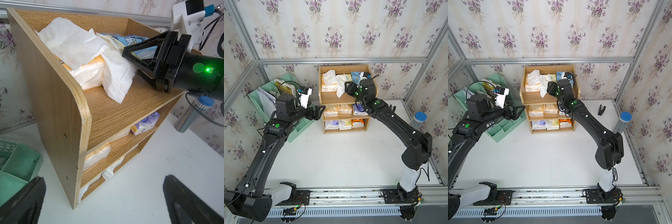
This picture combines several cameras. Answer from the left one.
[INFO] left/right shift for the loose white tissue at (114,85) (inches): right: 0.6
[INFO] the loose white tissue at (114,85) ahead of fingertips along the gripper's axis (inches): 6.1
